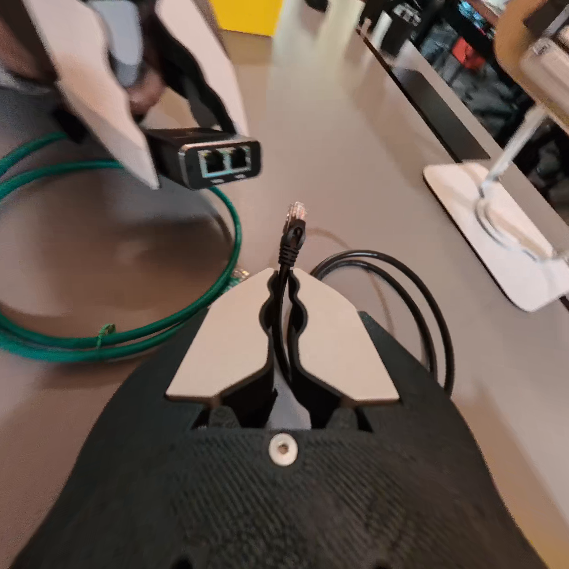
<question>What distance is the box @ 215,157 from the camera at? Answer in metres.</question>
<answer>0.128 metres from the camera.</answer>
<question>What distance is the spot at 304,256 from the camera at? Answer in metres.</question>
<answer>0.221 metres from the camera.</answer>
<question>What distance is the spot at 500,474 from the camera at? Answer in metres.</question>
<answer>0.189 metres from the camera.</answer>
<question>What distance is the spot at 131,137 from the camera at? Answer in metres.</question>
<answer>0.124 metres from the camera.</answer>
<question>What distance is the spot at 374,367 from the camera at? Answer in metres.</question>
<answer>0.074 metres from the camera.</answer>
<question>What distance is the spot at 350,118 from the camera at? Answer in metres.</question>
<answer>0.346 metres from the camera.</answer>
